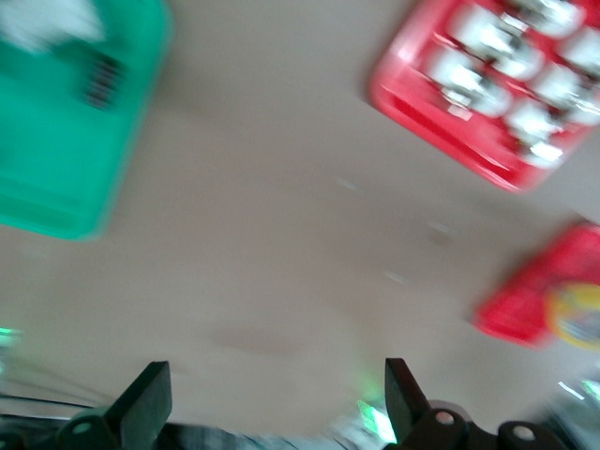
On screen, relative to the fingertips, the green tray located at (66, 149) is higher.
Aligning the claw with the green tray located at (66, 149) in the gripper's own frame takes 28 cm left and 13 cm up.
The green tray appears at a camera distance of 44 cm.
